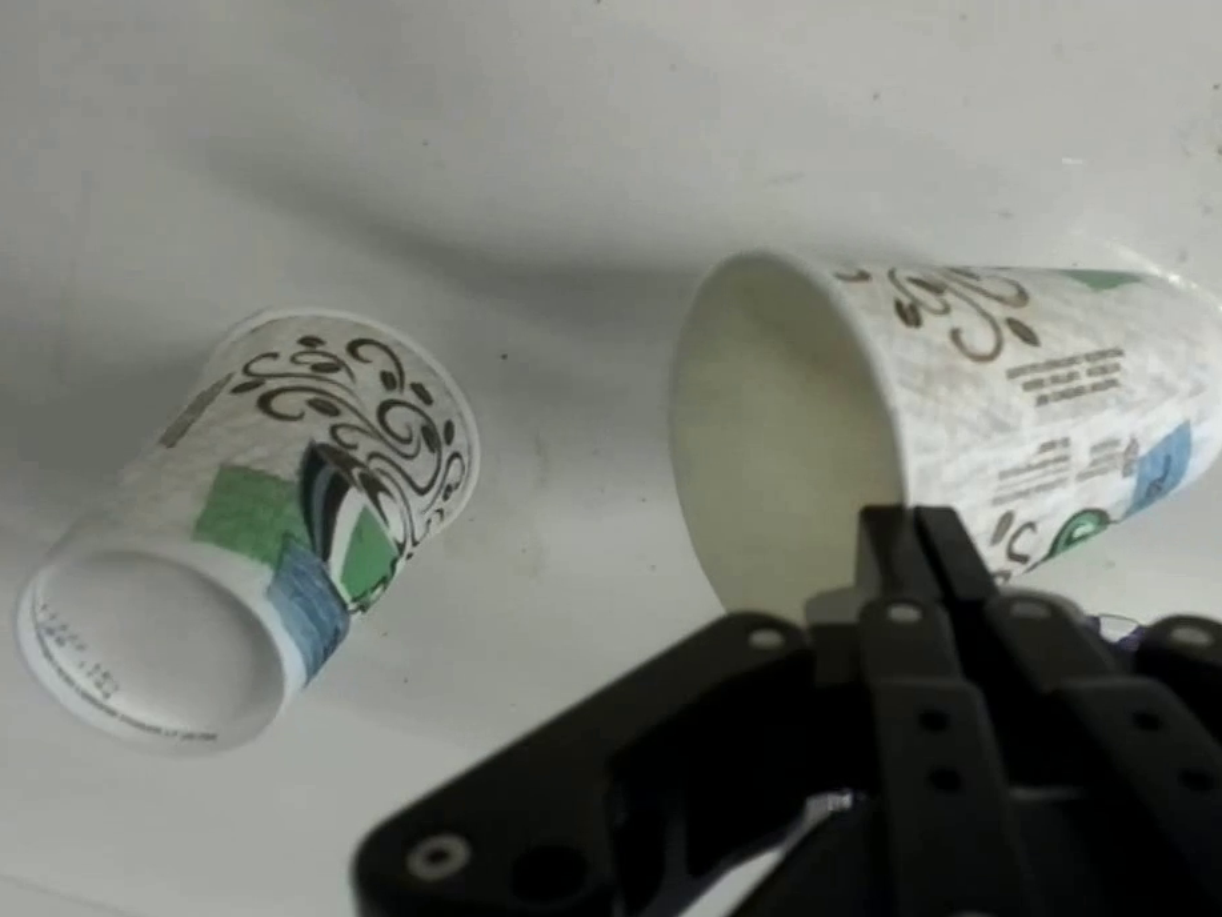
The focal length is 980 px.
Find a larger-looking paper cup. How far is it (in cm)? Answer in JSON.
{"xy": [196, 595], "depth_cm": 21.4}
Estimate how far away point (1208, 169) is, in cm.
27.2
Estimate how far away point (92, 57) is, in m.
0.263
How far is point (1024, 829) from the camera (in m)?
0.090
